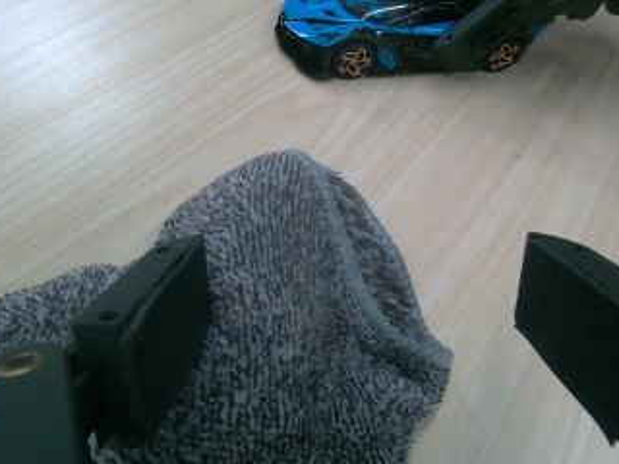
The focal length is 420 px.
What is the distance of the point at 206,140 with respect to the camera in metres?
0.187

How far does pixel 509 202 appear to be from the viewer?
0.190 meters

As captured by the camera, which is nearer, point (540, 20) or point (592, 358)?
point (592, 358)

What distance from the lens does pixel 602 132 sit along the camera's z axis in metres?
0.225

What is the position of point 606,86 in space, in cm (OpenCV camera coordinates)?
(18.2, -8.9, 24.9)

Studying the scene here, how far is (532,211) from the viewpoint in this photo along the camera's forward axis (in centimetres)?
18.9

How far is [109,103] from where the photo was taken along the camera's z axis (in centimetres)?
19.2

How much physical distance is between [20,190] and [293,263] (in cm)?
11.9

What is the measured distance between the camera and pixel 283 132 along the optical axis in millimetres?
195

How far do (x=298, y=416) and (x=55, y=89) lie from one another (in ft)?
0.594

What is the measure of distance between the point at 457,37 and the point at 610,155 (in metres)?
0.104

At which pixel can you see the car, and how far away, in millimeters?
(378, 37), 204 millimeters

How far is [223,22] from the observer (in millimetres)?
233

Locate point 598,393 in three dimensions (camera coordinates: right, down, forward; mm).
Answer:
(50, 28, 71)

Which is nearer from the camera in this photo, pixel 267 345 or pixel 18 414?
pixel 18 414

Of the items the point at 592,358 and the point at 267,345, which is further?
the point at 267,345

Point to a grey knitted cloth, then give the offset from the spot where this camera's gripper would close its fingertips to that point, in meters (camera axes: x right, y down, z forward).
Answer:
[300, 319], offset (-0.016, 0.017, -0.002)

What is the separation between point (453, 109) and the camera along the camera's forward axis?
0.219 m

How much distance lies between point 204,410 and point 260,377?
20 mm
